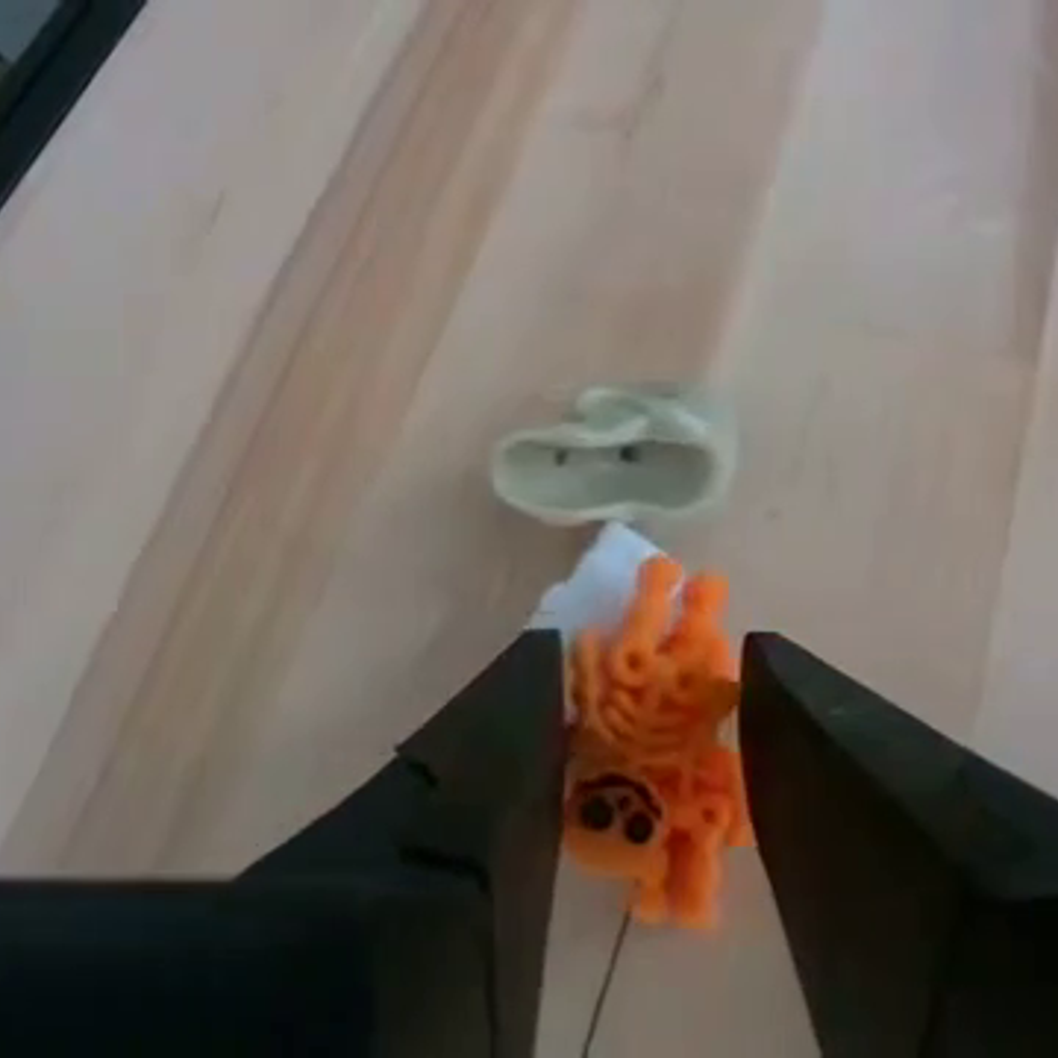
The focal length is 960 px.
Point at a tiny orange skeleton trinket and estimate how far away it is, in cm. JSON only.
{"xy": [656, 821], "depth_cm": 10.4}
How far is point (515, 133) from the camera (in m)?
0.172
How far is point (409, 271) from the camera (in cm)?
16.2
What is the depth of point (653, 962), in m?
0.113
